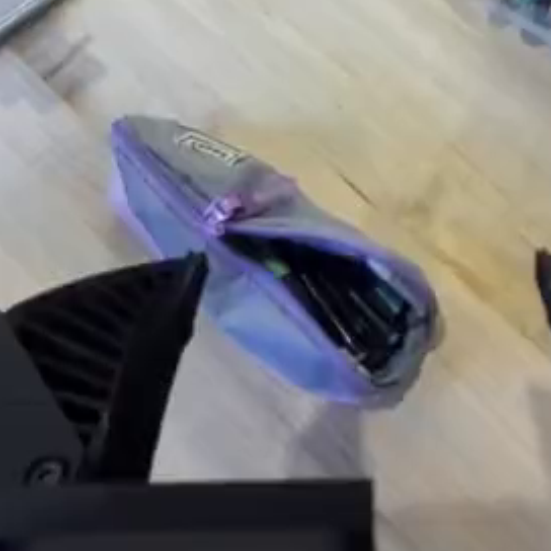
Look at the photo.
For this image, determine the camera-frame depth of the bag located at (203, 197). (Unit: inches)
About 15.1 inches
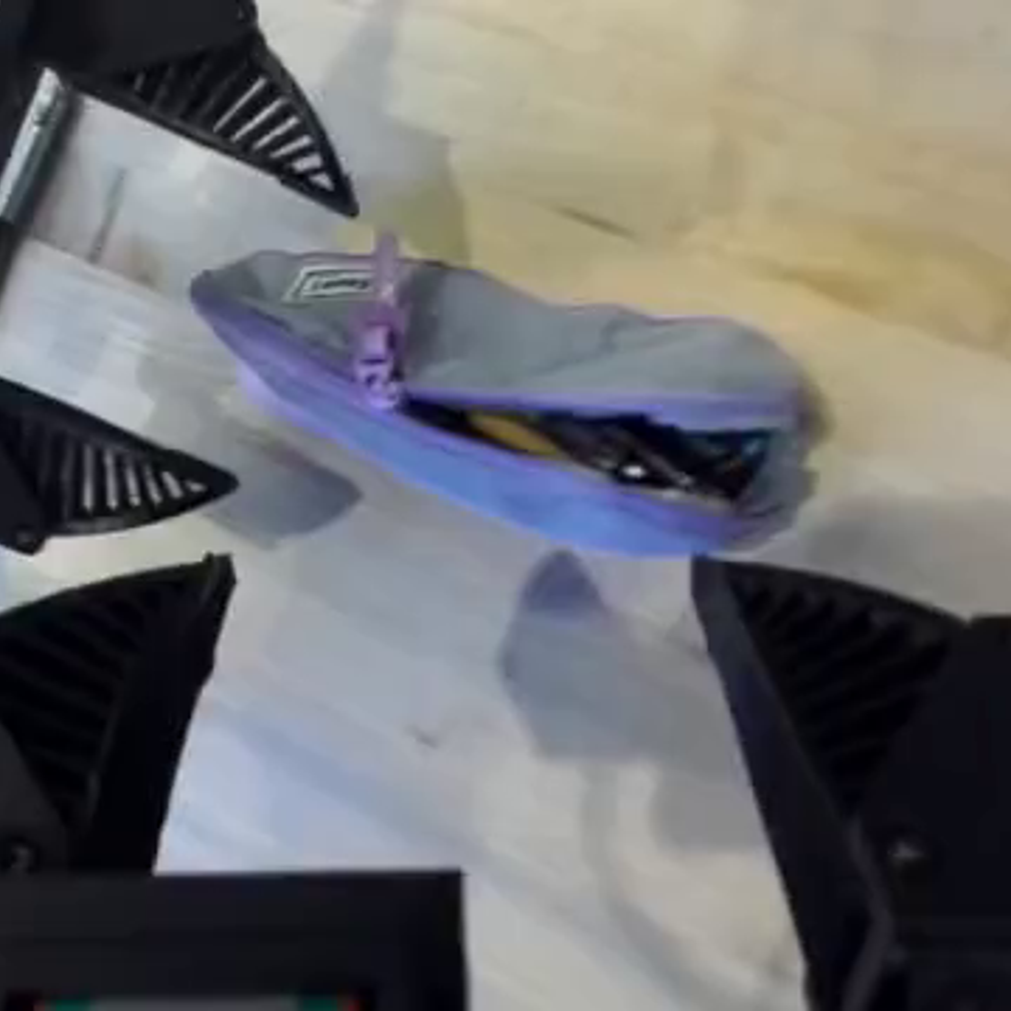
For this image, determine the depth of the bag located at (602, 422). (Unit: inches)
About 12.3 inches
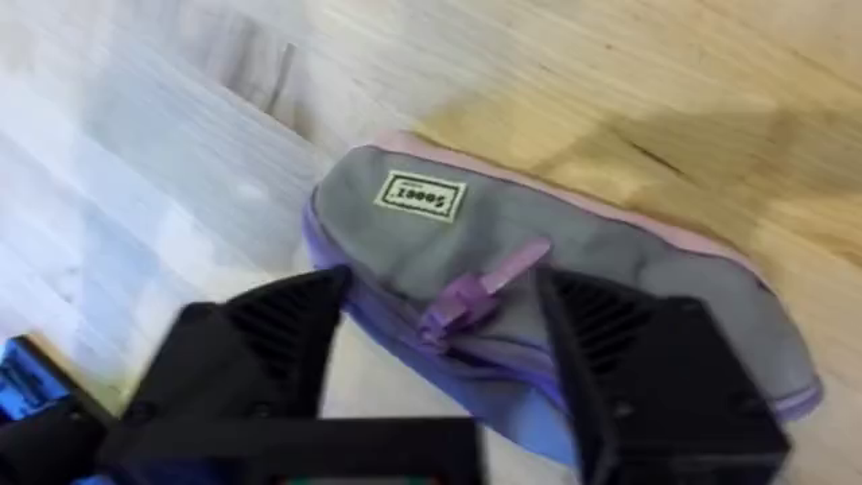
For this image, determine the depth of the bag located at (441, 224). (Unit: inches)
About 8.5 inches
